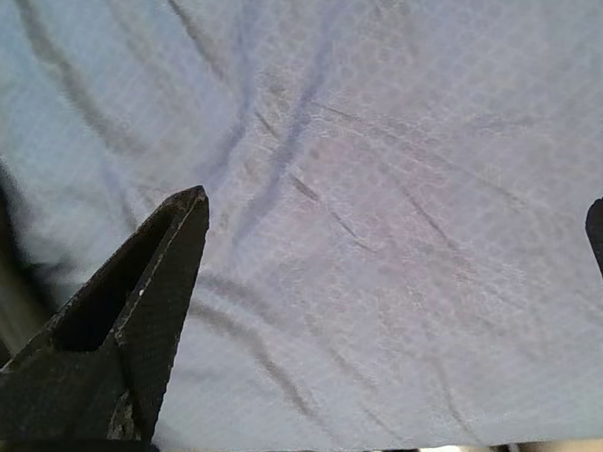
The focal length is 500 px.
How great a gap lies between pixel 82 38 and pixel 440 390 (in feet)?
0.941

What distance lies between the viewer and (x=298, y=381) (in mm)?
324

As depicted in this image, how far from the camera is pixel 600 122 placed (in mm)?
211

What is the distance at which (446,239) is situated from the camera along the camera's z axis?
0.254 metres

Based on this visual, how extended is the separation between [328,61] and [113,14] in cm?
12.1

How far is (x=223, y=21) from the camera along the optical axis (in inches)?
10.05

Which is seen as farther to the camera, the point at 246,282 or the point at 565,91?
the point at 246,282

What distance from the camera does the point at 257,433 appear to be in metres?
0.360

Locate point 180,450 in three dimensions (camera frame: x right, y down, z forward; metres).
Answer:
(-0.092, 0.173, 0.394)

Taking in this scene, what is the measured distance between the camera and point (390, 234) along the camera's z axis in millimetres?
264

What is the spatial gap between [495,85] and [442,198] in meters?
0.060

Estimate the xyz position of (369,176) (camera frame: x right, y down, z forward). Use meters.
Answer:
(0.036, -0.026, 0.257)

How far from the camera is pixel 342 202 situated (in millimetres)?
267

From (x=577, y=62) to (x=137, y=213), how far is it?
0.254m

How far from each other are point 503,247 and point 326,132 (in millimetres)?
108

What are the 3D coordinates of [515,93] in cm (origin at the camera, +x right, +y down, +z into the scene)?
(9.9, -6.1, 22.0)

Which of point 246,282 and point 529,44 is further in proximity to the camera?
point 246,282

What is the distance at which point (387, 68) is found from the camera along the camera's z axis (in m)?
0.235

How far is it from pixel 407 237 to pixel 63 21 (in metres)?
0.222

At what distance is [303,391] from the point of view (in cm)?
32.8
